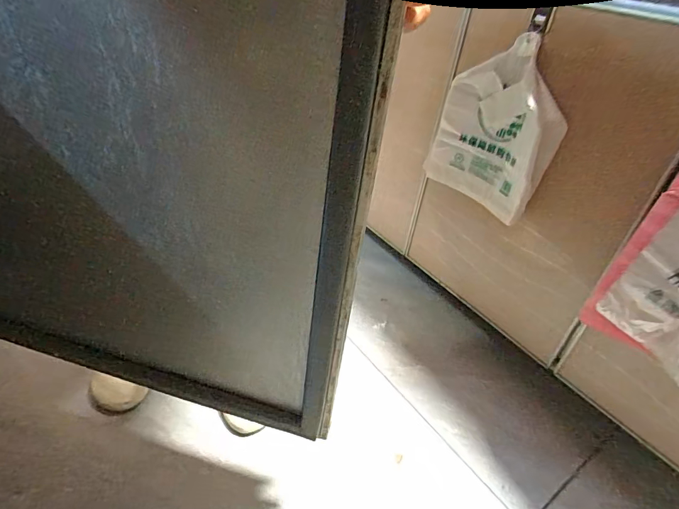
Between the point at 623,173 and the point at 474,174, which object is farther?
the point at 474,174

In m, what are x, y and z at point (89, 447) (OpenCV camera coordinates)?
(-0.420, 0.325, 0.704)

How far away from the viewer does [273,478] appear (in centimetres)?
68.1

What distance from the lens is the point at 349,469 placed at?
0.72 metres

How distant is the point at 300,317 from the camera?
0.44 m

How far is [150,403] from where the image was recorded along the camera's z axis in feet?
2.53

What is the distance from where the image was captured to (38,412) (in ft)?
2.39

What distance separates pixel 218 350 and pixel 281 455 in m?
0.31

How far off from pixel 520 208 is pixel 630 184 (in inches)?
6.48

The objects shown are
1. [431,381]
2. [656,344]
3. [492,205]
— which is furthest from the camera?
[431,381]

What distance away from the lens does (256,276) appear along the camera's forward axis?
44.3cm

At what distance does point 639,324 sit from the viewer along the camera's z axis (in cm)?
56.7

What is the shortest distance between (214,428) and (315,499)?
0.21m

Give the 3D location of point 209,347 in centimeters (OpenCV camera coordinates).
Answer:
(-15.6, 11.2, 50.4)

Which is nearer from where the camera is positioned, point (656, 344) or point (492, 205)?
point (656, 344)

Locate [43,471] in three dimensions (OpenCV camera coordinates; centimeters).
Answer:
(-46.6, 34.3, 66.1)

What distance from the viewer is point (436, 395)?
881 mm

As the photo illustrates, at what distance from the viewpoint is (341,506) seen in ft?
2.21

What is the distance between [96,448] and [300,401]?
17.15 inches

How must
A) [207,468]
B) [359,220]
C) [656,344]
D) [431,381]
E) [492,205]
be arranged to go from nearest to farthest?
1. [359,220]
2. [656,344]
3. [207,468]
4. [492,205]
5. [431,381]

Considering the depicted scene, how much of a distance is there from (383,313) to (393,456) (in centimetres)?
35.6

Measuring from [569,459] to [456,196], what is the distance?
548mm
